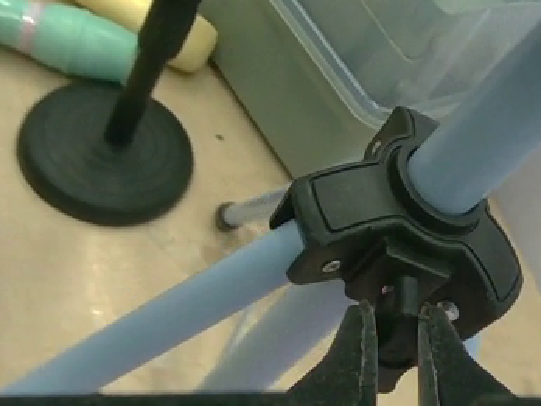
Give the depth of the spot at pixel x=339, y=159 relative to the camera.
0.488 meters
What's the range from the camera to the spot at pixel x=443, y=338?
0.113 meters
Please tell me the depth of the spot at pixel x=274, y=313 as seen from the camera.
0.223 meters
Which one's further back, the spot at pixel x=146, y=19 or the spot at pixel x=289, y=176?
the spot at pixel x=289, y=176
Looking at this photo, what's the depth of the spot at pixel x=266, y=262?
0.165 meters
